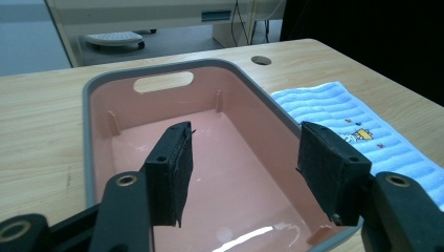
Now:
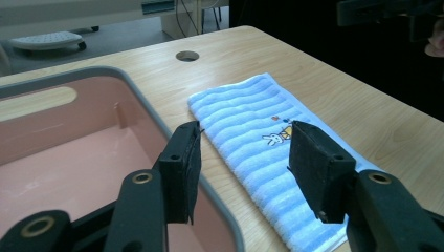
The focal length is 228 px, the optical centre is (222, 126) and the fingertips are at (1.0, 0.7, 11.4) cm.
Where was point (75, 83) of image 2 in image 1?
[195, 70]
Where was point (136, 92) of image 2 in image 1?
[251, 82]
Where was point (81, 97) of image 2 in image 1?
[195, 81]
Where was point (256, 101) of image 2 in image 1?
[329, 104]
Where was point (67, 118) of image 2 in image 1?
[181, 97]
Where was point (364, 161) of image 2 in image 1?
[438, 167]
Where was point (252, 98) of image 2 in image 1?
[326, 101]
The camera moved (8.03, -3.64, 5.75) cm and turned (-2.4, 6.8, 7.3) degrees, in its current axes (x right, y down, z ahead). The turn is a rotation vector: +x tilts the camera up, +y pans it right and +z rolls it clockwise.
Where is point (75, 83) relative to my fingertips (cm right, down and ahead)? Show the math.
Same point in image 1: (195, 70)
Lens distortion: small
Corrected for the turn = (195, 70) rotated by (2.4, -6.8, -7.3) degrees = (159, 64)
Disparity in x = 159 − 75 = 84 px
Pixels from centre = 159 − 222 = -63 px
Depth = (focal length × move right − pixels from centre × move ahead) / disparity = (228 × 8.03 − (-63) × 5.75) / 84 = (1830.84 − (-362.25)) / 84 = 2193.09 / 84 = 26.1 cm
Right of the camera = (x − centre x) × depth / focal length = (75 − 222) × 26.1 / 228 = -16.8 cm
Down from the camera = (y − centre y) × depth / focal length = (83 − 126) × 26.1 / 228 = -4.9 cm
From the fingertips = (right, down, depth) − fingertips = (-16.8, -4.9, 26.1) − (1.0, 0.7, 11.4) = (-17.8, -5.6, 14.7) cm
Would the fingertips close on that exact spot? no
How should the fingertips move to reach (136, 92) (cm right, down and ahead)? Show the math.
Same point in image 1: (251, 82)
Lens distortion: small
Corrected for the turn = (251, 82) rotated by (2.4, -6.8, -7.3) degrees = (218, 71)
Disparity in x = 218 − 136 = 82 px
Pixels from centre = 218 − 222 = -4 px
Depth = (focal length × move right − pixels from centre × move ahead) / disparity = (228 × 8.03 − (-4) × 5.75) / 82 = (1830.84 − (-23)) / 82 = 1853.84 / 82 = 22.6 cm
Right of the camera = (x − centre x) × depth / focal length = (136 − 222) × 22.6 / 228 = -8.5 cm
Down from the camera = (y − centre y) × depth / focal length = (92 − 126) × 22.6 / 228 = -3.4 cm
From the fingertips = (right, down, depth) − fingertips = (-8.5, -3.4, 22.6) − (1.0, 0.7, 11.4) = (-9.5, -4.1, 11.2) cm
Would the fingertips close on that exact spot? no
